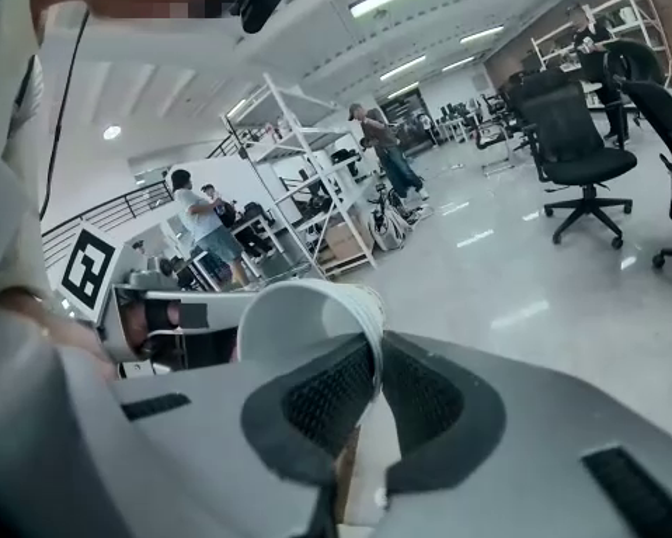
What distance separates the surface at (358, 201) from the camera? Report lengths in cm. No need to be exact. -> 215 cm
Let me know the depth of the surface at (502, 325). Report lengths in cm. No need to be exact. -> 83 cm
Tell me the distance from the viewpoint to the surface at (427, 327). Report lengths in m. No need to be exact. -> 1.14 m
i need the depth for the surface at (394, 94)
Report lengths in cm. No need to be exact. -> 432 cm
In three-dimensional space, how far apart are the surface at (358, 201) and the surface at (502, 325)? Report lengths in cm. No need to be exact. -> 176 cm
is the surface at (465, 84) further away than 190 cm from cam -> yes
